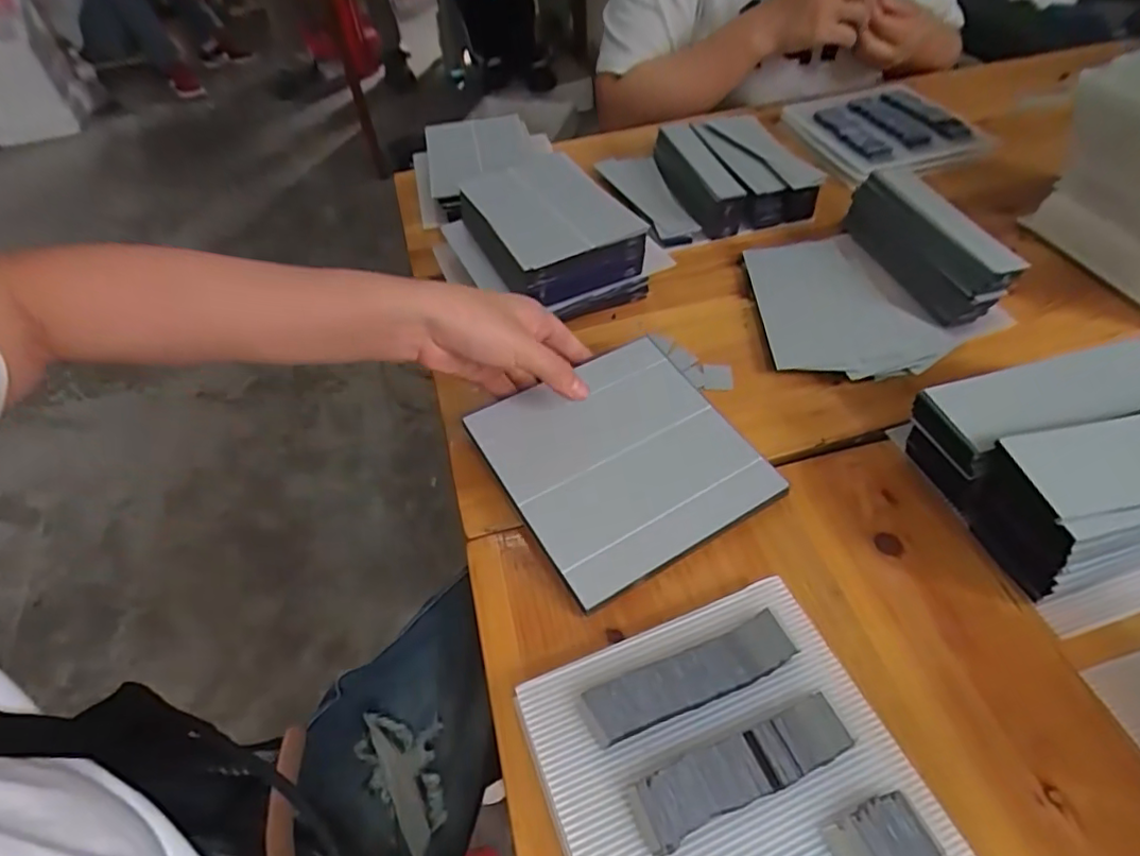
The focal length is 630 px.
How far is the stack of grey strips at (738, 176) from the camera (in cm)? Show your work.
Endpoints: (661, 176), (825, 176)
Physical size ≈ 16.3 cm
Size in pixels = 825 − 661 = 164 px
Distance from the camera = focal length × physical size / size in pixels = 630 × 16.3 / 164 = 62.6 cm
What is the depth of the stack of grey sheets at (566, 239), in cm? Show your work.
Endpoints: (496, 271), (639, 217)
Physical size ≈ 13.3 cm
Size in pixels = √((639 − 496)² + (271 − 217)²) = 153 px
Distance from the camera = focal length × physical size / size in pixels = 630 × 13.3 / 153 = 54.8 cm
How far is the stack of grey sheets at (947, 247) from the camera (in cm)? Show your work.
Endpoints: (859, 186), (995, 303)
Physical size ≈ 14.5 cm
Size in pixels = √((995 − 859)² + (303 − 186)²) = 179 px
Distance from the camera = focal length × physical size / size in pixels = 630 × 14.5 / 179 = 51.0 cm
